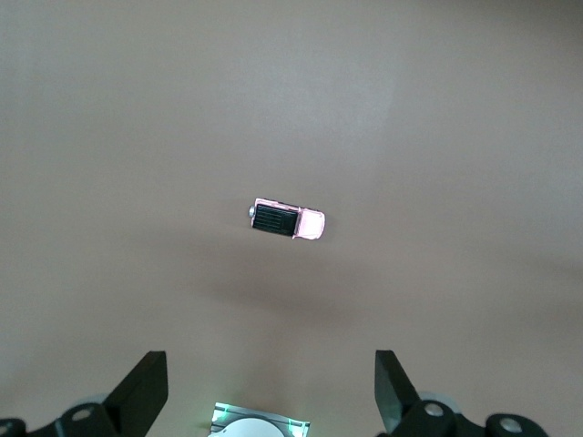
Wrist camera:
point (365, 144) depth:
0.616m
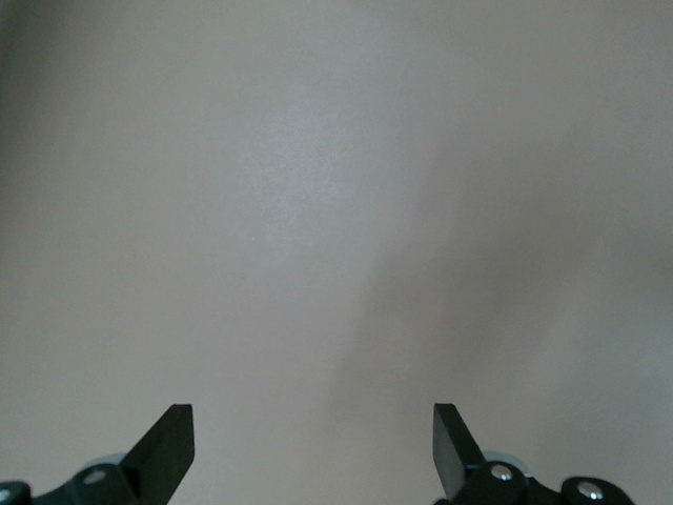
point (190, 22) depth:
0.437m
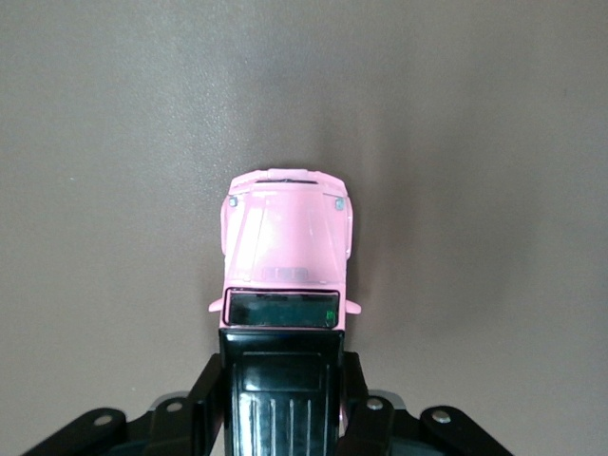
point (302, 216) depth:
0.137m
